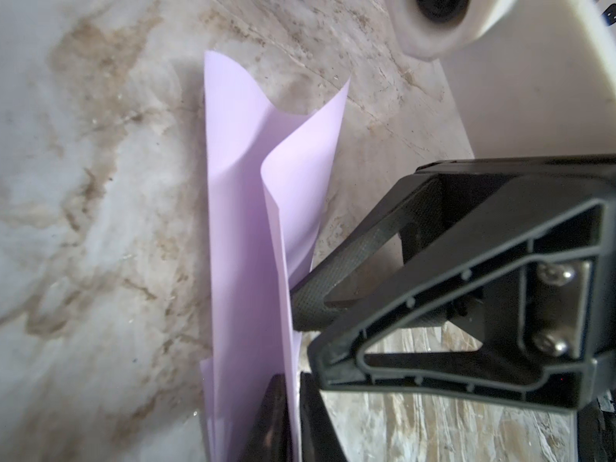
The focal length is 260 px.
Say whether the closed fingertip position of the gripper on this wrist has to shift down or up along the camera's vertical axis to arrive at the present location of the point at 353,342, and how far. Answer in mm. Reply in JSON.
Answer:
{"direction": "up", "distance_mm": 25}

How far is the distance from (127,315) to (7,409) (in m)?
0.03

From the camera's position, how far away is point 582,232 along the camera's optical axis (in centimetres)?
6.6

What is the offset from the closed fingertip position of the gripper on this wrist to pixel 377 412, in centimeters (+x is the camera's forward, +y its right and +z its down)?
(2.9, 3.9, 2.5)

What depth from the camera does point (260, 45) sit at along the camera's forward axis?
0.466ft

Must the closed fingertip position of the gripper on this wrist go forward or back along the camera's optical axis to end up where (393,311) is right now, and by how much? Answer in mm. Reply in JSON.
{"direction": "back", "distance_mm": 17}

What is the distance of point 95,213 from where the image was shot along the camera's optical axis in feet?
0.25

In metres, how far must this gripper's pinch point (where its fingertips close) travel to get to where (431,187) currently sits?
0.09

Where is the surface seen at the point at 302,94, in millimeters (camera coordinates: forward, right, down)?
(151, -4, -72)

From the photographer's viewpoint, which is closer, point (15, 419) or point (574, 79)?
point (15, 419)

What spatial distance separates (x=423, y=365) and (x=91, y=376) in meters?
0.10

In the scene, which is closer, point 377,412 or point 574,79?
point 574,79

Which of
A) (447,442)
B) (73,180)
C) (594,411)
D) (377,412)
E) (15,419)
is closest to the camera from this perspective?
(15,419)

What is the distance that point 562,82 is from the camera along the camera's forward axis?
7.9cm

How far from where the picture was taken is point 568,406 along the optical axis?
0.260 ft

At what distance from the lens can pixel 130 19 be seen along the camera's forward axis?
0.336ft

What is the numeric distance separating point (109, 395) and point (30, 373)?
0.02m

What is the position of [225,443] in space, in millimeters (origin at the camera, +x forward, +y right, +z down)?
(81, -27, 65)

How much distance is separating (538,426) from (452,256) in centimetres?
24.6

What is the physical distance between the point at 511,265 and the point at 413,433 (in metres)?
0.11

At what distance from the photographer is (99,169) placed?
0.08m

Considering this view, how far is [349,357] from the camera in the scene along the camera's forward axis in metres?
0.07

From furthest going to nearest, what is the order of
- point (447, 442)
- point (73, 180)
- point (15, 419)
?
point (447, 442) > point (73, 180) > point (15, 419)

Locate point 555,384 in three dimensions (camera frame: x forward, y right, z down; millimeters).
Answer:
(81, 74, 43)

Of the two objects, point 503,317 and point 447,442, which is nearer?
point 503,317

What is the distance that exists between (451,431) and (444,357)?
102mm

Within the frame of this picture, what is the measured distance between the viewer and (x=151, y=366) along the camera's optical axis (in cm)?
7.5
